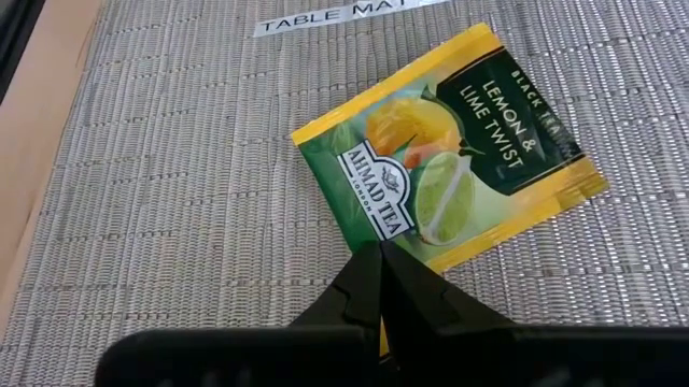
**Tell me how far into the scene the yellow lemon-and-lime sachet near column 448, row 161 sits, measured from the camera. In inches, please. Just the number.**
4.5

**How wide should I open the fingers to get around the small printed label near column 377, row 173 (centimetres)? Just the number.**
1.9

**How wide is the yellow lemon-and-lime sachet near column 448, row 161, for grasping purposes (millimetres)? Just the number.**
80

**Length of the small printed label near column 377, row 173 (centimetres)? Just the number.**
3.5

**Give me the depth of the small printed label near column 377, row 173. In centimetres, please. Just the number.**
12.0

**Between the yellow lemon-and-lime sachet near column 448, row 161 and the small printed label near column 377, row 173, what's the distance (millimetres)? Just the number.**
24

